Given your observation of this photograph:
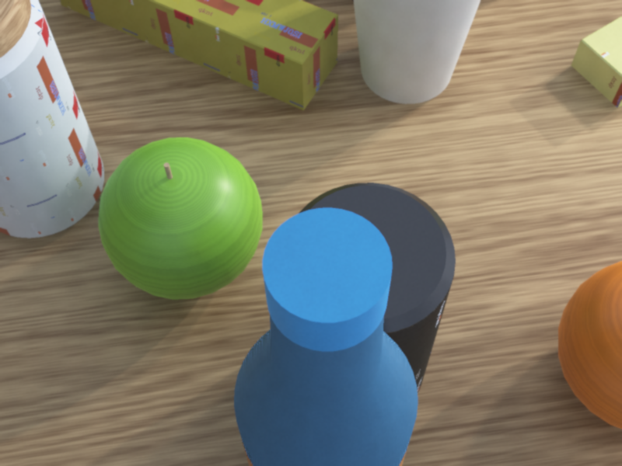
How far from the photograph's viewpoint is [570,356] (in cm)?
38.1

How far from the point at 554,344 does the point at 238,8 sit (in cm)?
25.8

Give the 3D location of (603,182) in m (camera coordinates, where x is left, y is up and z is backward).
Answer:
(-0.166, 0.028, -0.479)

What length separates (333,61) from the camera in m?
0.52

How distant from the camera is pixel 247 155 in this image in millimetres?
491

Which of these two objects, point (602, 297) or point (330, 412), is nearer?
point (330, 412)

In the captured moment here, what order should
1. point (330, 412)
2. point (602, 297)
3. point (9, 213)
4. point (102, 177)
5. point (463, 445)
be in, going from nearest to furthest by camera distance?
point (330, 412) → point (602, 297) → point (463, 445) → point (9, 213) → point (102, 177)

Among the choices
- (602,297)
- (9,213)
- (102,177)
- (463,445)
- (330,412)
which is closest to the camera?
(330,412)

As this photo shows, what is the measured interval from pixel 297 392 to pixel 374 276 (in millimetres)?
55

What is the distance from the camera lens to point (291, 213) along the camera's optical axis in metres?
0.47

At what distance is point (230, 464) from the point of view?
1.321 ft

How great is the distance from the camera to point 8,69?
35.9 centimetres

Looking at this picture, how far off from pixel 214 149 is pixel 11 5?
113 millimetres

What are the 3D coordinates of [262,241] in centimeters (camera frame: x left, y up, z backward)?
(2.7, -0.5, -46.3)

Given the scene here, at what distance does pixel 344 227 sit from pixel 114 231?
8.71 inches

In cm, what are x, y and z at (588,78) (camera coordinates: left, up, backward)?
(-16.8, 9.4, -51.4)

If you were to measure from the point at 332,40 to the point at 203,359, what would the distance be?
0.20 meters

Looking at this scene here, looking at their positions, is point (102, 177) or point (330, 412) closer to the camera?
point (330, 412)

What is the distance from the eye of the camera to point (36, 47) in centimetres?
36.8

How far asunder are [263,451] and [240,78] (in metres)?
0.30

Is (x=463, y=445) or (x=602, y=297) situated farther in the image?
(x=463, y=445)

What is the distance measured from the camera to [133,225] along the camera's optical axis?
0.39 m

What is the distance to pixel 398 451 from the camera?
26.5cm
